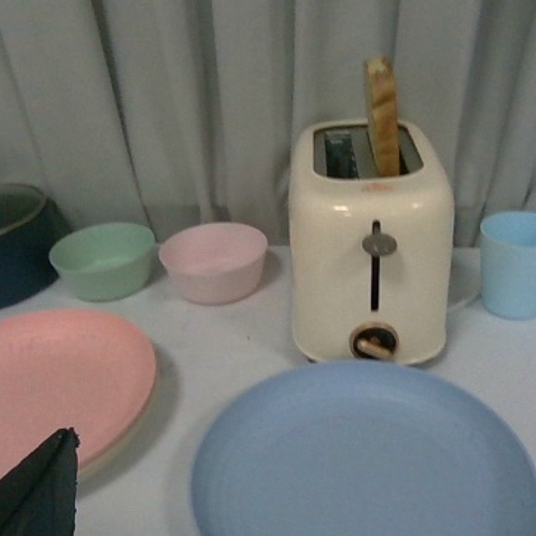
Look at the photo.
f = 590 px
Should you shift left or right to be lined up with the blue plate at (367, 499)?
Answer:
Right, as far as I can tell.
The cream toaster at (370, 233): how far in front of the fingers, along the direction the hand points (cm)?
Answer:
The cream toaster at (370, 233) is 32.9 cm ahead.
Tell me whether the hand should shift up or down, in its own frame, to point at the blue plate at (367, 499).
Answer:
To aim directly at the blue plate at (367, 499), the end effector must shift, in its own frame, down.
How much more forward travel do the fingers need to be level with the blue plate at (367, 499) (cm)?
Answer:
Estimated 19.9 cm.
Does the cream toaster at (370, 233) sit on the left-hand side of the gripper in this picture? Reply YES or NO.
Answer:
NO.
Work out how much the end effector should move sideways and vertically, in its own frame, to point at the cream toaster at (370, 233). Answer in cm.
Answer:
Go 8.4 cm to the right and 10.7 cm down.
